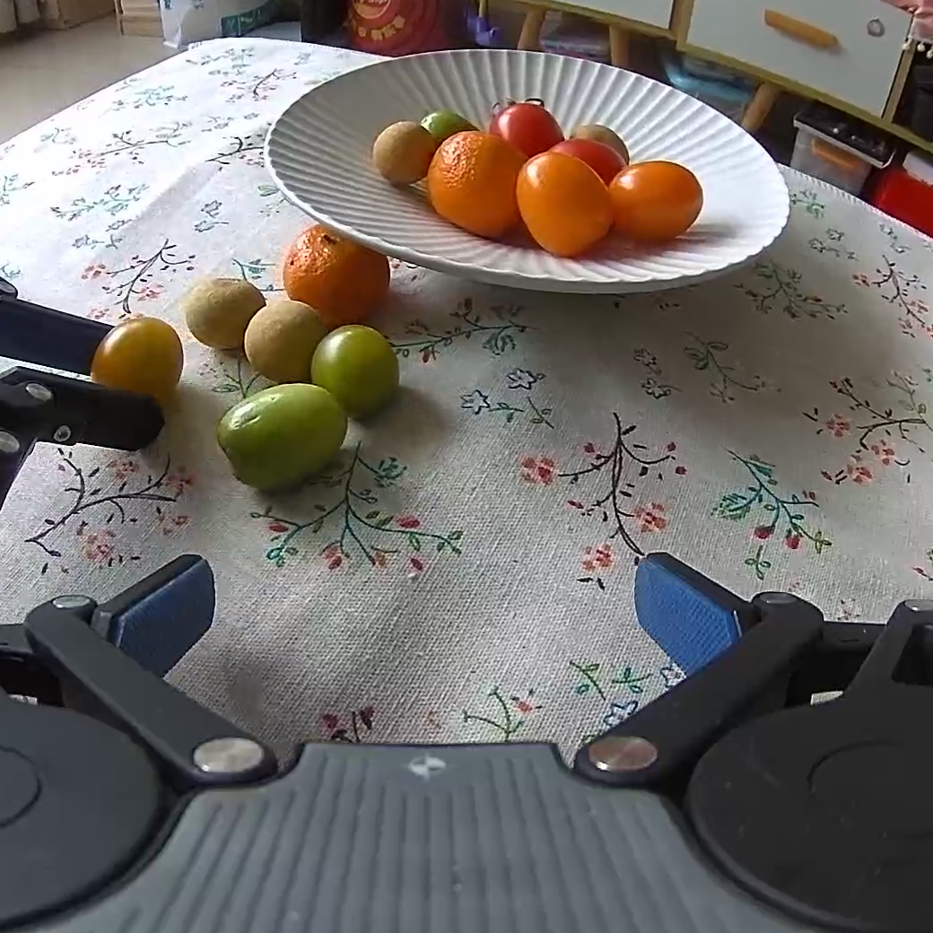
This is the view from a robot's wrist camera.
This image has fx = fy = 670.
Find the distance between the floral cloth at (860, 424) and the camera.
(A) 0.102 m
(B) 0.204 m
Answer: (B) 0.204 m
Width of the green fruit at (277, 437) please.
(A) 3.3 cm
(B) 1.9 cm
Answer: (A) 3.3 cm
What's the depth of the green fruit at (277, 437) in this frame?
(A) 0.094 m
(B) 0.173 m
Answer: (B) 0.173 m
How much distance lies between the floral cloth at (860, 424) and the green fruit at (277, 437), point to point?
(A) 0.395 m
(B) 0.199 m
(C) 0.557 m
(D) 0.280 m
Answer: (B) 0.199 m
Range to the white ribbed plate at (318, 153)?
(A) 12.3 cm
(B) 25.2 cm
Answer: (B) 25.2 cm
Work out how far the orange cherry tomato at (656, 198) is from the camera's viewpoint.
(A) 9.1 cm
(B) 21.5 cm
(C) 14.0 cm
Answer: (B) 21.5 cm
